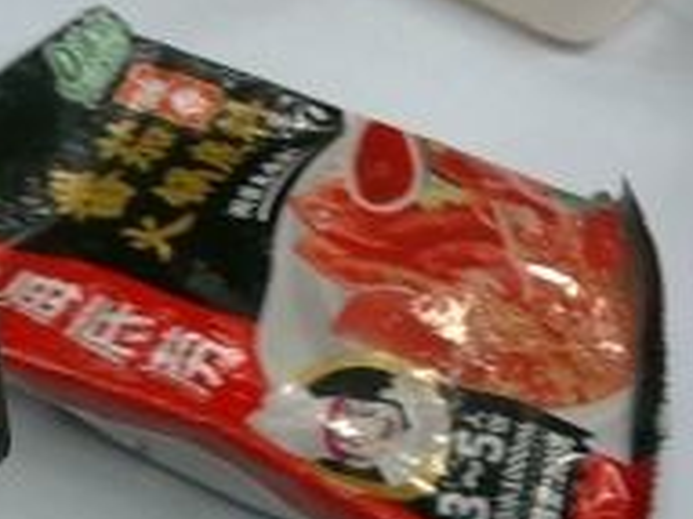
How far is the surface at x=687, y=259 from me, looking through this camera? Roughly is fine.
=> 28cm.
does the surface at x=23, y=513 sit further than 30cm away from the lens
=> No.
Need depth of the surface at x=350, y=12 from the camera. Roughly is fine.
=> 36cm.
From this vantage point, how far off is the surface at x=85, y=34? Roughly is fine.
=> 25cm.
